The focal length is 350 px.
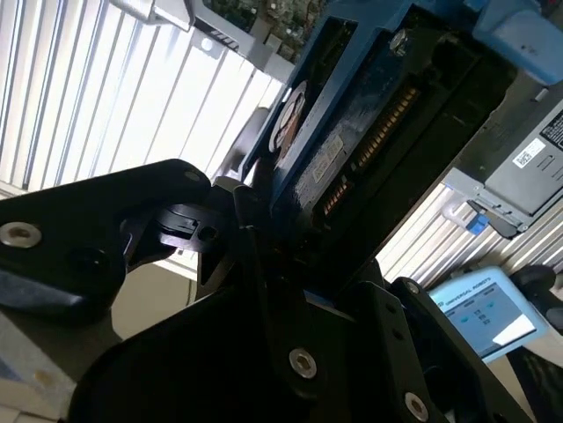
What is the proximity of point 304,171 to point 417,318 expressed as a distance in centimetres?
5.8

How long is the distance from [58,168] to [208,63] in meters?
0.27

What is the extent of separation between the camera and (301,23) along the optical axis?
1.248 ft

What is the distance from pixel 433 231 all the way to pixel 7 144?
627 mm

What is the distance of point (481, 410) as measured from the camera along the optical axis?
0.08 m

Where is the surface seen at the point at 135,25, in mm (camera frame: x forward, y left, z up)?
(397, 169, 218)

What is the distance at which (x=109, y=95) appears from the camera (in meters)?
0.44

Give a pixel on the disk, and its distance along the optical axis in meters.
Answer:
(351, 133), 0.095 meters

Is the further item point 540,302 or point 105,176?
point 540,302

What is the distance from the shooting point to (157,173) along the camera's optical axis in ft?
0.31

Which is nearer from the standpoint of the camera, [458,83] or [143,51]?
[458,83]

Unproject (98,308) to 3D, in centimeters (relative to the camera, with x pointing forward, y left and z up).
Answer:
(6.2, 3.3, -1.7)

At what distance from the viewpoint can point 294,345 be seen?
66 millimetres

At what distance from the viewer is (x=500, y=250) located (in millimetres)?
559

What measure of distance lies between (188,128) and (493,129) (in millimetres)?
353

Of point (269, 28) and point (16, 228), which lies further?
point (269, 28)

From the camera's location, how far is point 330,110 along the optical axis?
10.9 cm

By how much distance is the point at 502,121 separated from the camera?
33.2 centimetres
